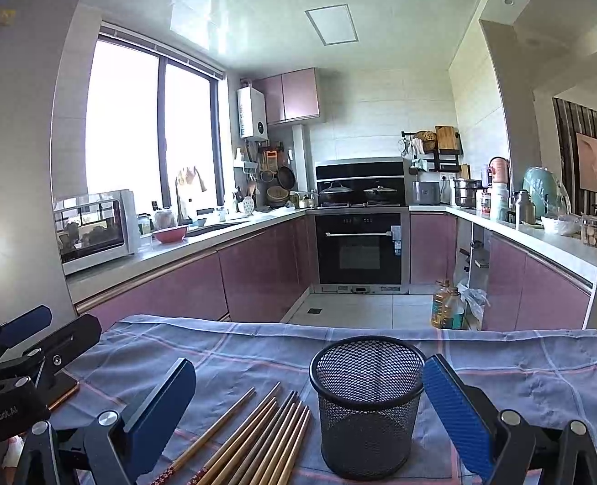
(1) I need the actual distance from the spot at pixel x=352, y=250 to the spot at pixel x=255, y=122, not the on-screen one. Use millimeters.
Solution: Around 1541 millimeters
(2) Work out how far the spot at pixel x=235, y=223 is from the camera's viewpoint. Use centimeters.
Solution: Around 200.3 centimeters
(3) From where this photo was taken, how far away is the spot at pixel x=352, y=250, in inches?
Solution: Around 97.6 inches
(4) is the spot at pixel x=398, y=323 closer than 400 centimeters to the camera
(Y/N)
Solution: Y
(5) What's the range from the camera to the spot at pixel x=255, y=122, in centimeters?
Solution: Around 255.5 centimeters
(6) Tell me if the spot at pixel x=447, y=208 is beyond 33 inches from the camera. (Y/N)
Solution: Y
